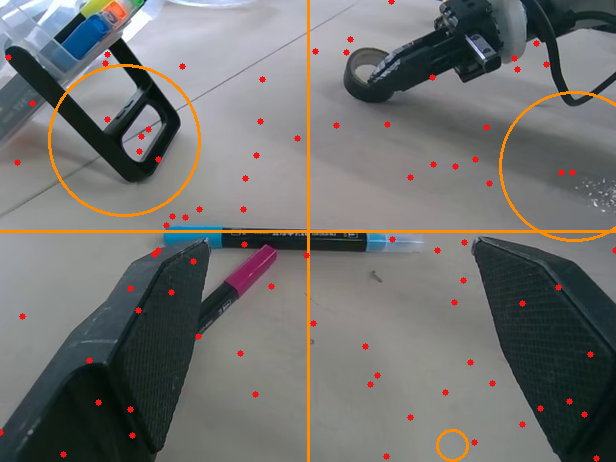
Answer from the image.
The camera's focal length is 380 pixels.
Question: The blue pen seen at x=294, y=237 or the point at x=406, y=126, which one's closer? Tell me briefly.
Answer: The closer one is the blue pen seen at x=294, y=237.

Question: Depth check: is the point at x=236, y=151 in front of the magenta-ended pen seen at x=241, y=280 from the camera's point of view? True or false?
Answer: false

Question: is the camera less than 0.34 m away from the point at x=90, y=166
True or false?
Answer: true

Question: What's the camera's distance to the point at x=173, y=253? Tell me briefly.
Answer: Its depth is about 0.082 m.

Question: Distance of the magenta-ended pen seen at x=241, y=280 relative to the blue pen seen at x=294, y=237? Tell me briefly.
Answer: 0.040 m or so.

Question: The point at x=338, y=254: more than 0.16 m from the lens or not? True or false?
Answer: true

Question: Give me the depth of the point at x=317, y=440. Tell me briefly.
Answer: About 0.143 m.

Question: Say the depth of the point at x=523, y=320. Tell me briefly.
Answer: Approximately 0.079 m.

